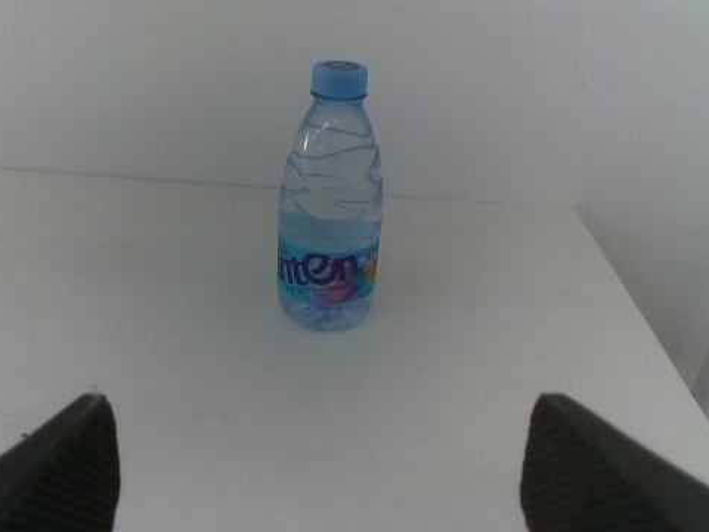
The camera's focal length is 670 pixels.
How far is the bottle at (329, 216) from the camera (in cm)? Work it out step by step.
Real span ~ 16.6 cm
Edges: (323, 330), (338, 61)
Apparent span = sqrt((338 - 323)**2 + (330 - 61)**2) = 269 px
Depth = focal length * real span / apparent span = 670 * 16.6 / 269 = 41.3 cm
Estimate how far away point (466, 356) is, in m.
0.423
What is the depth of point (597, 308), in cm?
48.0
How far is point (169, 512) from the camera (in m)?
0.308
